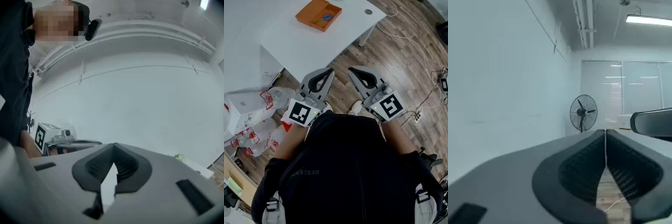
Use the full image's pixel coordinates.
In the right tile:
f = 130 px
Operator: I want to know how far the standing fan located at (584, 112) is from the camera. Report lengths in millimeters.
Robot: Depth: 2766 mm.
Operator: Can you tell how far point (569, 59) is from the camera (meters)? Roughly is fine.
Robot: It's 3.05 m away.
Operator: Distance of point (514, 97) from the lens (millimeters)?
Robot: Point (514, 97) sits about 1180 mm away.
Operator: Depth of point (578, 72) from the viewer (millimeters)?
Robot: About 3102 mm.
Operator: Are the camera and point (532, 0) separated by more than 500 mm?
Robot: yes
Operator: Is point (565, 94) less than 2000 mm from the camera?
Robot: no
